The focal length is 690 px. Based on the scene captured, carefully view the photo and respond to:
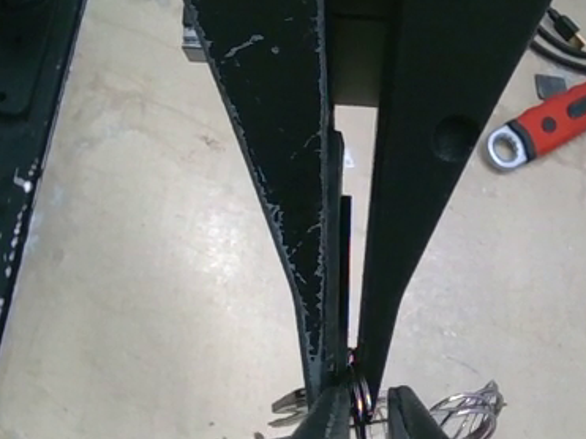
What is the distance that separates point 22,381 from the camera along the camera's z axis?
0.381 m

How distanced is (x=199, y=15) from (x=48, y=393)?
1.079ft

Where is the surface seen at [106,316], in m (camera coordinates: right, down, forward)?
(-0.104, 0.055, 0.401)

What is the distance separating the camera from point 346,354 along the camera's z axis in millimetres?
150

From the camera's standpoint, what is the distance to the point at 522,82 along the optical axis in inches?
20.65

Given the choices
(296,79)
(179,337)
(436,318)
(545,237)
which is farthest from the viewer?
(545,237)

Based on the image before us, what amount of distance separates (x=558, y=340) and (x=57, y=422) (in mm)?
317

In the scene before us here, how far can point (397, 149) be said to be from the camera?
11.6 centimetres

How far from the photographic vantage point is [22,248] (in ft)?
1.333

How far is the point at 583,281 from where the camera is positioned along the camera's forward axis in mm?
472

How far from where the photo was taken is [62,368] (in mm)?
387

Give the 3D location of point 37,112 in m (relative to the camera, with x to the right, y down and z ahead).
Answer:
(-0.151, -0.063, 0.435)

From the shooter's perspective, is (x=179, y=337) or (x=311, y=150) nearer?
(x=311, y=150)

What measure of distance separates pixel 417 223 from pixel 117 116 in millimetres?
354

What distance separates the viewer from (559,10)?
1.845 feet

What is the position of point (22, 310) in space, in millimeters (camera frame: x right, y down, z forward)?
(-146, 50, 394)

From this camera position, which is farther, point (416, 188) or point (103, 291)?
point (103, 291)

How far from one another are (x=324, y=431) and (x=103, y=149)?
0.360m

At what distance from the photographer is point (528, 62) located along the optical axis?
1.753ft

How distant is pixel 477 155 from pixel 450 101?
0.401m

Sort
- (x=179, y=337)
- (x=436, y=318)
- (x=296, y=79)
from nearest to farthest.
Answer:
(x=296, y=79) < (x=179, y=337) < (x=436, y=318)
